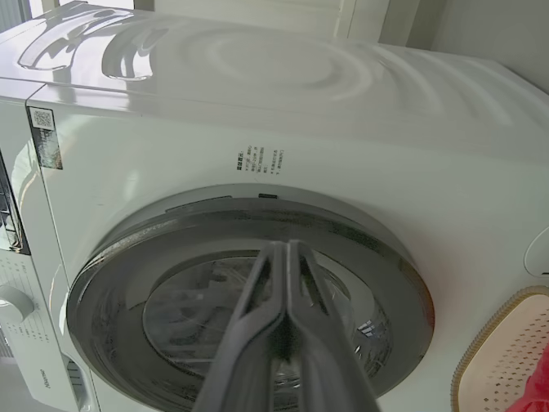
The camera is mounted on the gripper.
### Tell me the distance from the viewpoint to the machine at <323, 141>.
388 mm

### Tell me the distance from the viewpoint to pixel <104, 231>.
451 mm

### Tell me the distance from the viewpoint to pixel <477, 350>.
566 mm

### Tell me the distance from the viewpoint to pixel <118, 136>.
381 mm

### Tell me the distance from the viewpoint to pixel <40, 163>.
401 mm

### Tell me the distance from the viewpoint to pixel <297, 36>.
655 mm

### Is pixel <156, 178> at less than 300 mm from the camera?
no

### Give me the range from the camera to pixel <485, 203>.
438 mm

